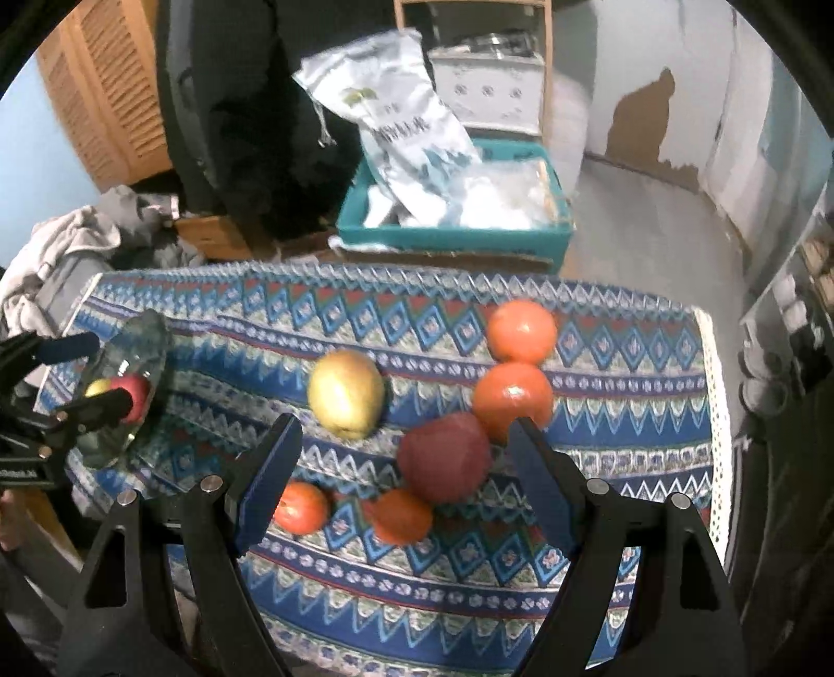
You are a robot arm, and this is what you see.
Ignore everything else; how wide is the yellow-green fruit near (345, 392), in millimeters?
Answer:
65
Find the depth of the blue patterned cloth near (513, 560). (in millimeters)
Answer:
205
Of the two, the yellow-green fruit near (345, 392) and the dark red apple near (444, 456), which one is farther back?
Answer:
yellow-green fruit
